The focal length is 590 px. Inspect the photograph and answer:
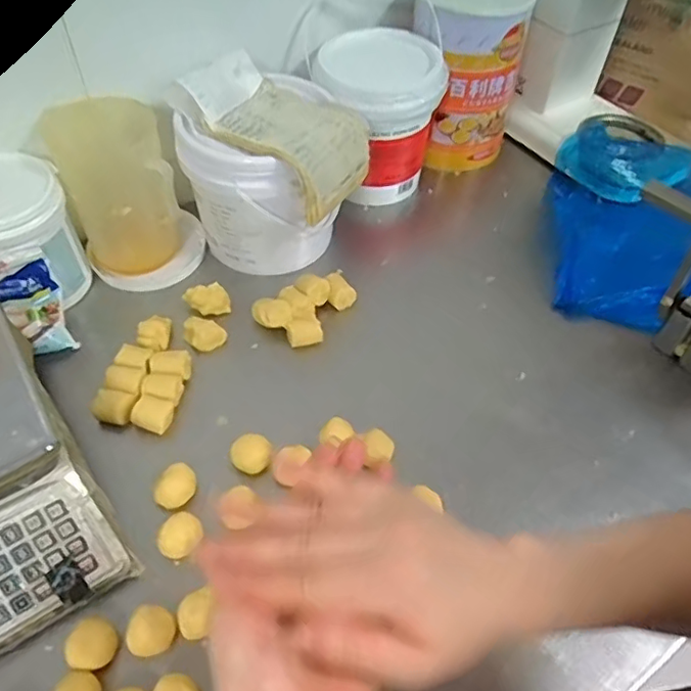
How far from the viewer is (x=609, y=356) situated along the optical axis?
79.5 centimetres

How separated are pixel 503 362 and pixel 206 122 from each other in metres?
0.480

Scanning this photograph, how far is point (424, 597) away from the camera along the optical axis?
0.942 feet

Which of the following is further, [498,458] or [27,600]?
[498,458]

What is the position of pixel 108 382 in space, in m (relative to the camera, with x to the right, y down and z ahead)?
(-0.277, 0.044, 0.693)

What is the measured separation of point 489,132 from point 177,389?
25.38 inches

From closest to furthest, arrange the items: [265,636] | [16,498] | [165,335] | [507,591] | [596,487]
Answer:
[265,636], [507,591], [16,498], [596,487], [165,335]

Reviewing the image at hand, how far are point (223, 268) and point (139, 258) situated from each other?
4.49 inches

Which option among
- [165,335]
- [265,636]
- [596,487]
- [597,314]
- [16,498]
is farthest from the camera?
[597,314]

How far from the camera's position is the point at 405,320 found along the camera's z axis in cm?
80.0

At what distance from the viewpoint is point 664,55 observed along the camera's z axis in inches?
38.98

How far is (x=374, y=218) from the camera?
0.945 m

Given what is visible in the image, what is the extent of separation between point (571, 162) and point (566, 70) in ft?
0.491

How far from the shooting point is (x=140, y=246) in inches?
31.61

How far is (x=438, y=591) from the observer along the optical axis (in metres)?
0.290

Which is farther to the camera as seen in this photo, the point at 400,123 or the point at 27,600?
the point at 400,123

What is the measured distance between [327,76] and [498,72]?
268 millimetres

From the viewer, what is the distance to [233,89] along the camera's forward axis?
0.751 meters

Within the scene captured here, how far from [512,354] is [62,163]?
0.611 metres

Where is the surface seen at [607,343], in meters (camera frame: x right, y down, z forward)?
(0.357, -0.002, 0.808)

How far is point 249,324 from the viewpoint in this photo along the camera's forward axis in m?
0.801

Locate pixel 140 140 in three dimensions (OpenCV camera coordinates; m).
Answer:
(-0.257, -0.257, 0.744)
